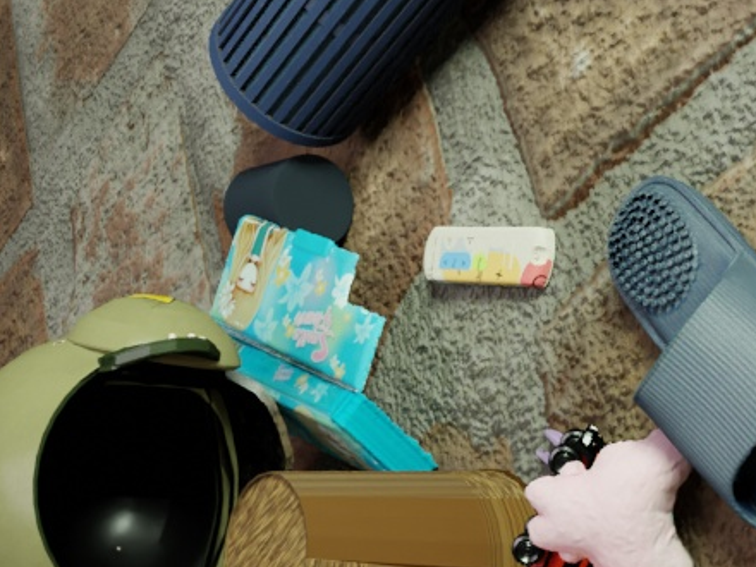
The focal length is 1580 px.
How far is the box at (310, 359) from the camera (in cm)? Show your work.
Endpoints: (254, 216), (368, 470)
Physical size: about 19.9 cm
Apparent size = sqrt((368 - 254)^2 + (470 - 216)^2) = 278 px
Distance = focal length * physical size / apparent size = 1580 * 19.9 / 278 = 113.1 cm
